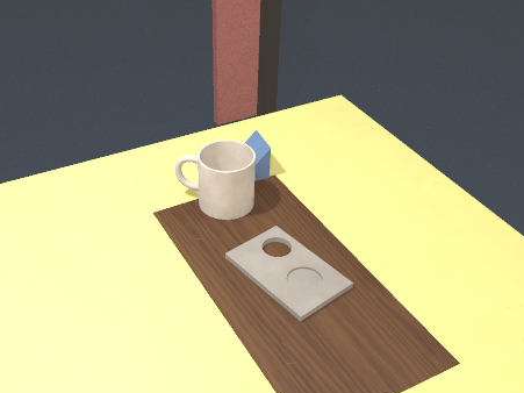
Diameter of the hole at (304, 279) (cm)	5
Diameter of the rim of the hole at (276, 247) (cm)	4
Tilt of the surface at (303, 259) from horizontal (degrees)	0
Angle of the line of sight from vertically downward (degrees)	53
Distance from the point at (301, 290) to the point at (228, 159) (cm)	24
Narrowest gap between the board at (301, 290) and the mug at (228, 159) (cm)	5
